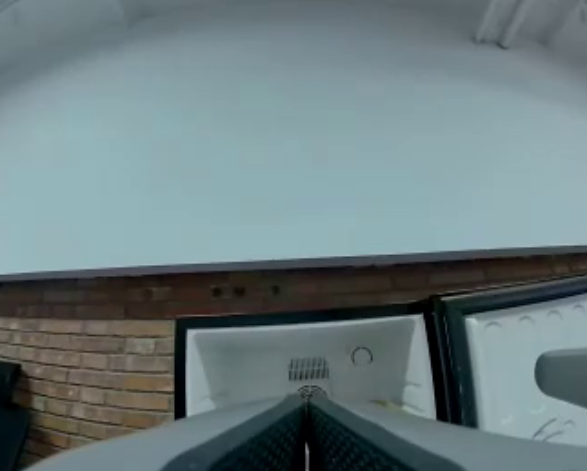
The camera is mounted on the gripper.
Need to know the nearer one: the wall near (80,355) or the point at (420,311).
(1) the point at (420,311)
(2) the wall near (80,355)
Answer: (1) the point at (420,311)
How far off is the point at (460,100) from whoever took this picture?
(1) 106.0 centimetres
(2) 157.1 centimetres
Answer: (1) 106.0 centimetres
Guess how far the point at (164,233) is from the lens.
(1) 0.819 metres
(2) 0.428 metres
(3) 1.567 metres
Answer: (1) 0.819 metres
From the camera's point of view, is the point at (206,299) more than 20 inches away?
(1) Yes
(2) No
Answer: (1) Yes
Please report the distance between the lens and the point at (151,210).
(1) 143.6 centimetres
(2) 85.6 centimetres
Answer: (2) 85.6 centimetres
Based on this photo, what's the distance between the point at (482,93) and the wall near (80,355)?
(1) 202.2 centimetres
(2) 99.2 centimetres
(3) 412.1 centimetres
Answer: (1) 202.2 centimetres
